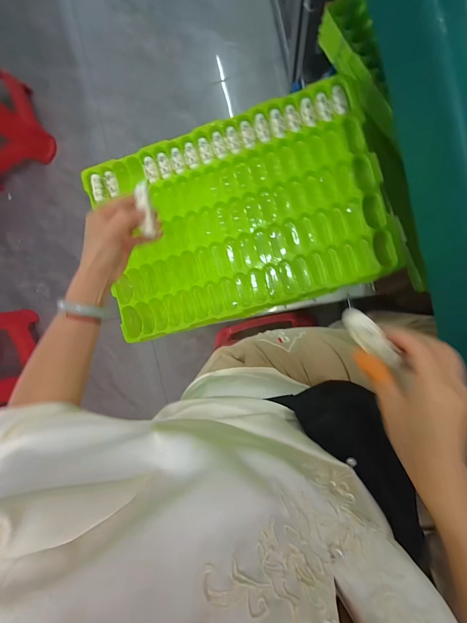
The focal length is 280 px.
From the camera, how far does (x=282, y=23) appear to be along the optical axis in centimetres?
95.0

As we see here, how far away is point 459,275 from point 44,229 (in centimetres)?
149.1

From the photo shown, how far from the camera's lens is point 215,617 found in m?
0.136

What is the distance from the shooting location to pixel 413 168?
12.86 inches

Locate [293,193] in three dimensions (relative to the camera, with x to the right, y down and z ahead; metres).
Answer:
(0.124, -0.247, 0.584)

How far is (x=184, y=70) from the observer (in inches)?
46.98

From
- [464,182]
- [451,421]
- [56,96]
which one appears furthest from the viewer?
[56,96]

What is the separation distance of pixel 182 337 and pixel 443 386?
1.024m

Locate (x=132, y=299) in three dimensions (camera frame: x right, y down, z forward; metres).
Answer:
(-0.219, -0.025, 0.611)

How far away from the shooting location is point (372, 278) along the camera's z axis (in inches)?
21.17

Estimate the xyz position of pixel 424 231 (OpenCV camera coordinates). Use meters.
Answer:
(0.222, -0.093, 0.327)

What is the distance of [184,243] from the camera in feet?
1.938

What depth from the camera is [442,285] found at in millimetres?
316

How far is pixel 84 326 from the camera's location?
352 mm

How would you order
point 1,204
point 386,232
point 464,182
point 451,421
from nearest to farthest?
1. point 451,421
2. point 464,182
3. point 386,232
4. point 1,204

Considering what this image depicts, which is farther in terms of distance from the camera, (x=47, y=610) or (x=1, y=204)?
(x=1, y=204)

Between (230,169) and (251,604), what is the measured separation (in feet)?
2.008

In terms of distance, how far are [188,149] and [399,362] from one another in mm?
575

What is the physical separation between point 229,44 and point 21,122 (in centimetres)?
91.6

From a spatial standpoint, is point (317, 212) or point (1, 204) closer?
point (317, 212)

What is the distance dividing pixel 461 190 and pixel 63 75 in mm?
1602

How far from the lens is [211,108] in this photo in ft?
3.926

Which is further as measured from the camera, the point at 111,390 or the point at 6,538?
the point at 111,390
